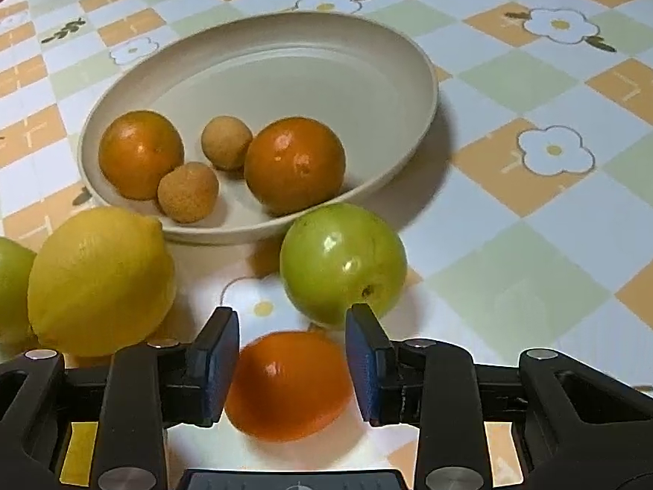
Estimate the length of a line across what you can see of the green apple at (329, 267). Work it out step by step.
Real size ≈ 4.6 cm
Opposite edges: (282, 282), (403, 245)
Size in pixels = √((403 − 282)² + (282 − 245)²) = 127 px
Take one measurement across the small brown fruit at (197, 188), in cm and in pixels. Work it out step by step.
Real size ≈ 3.1 cm
Opposite edges: (161, 209), (217, 178)
Size in pixels = √((217 − 161)² + (209 − 178)²) = 64 px
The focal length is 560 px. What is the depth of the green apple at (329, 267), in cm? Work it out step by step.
Depth = focal length × real size / size in pixels = 560 × 4.6 / 127 = 20.3 cm
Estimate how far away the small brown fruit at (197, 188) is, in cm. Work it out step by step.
Depth = focal length × real size / size in pixels = 560 × 3.1 / 64 = 27.1 cm
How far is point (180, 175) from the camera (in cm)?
25.8
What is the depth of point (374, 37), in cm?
33.2
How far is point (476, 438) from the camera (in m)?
0.07
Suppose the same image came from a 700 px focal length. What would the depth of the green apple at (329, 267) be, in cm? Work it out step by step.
Depth = focal length × real size / size in pixels = 700 × 4.6 / 127 = 25.4 cm
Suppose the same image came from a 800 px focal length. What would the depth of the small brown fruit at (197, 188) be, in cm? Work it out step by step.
Depth = focal length × real size / size in pixels = 800 × 3.1 / 64 = 38.8 cm
